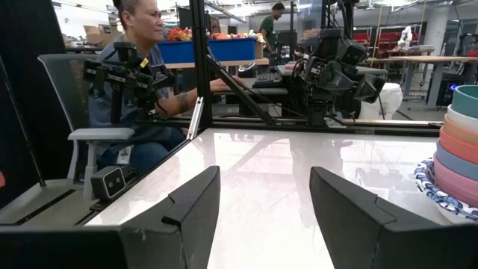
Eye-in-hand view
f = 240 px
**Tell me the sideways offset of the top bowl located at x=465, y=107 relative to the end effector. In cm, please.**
Right: 26.1 centimetres.

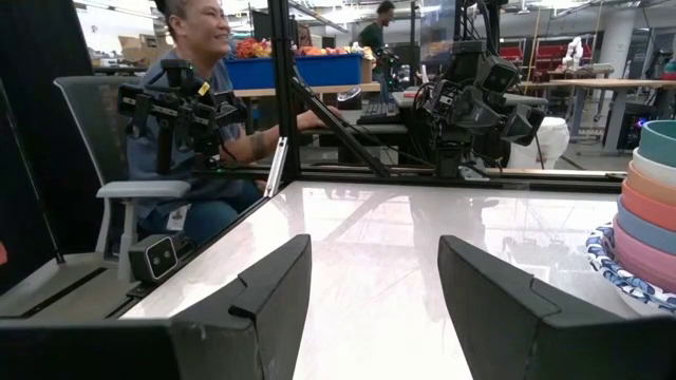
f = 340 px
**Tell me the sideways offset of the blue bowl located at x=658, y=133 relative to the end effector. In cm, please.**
Right: 26.1 centimetres.

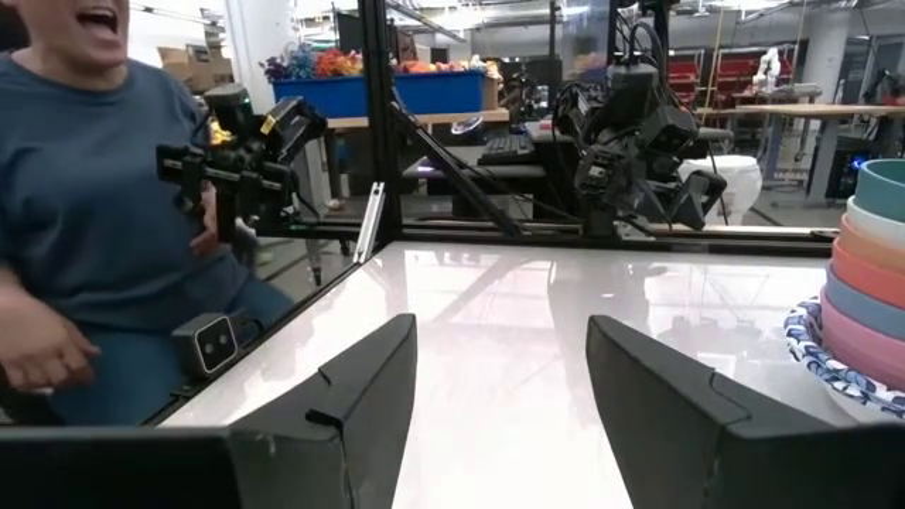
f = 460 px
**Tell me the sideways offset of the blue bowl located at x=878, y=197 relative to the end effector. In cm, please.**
Right: 26.4 centimetres.

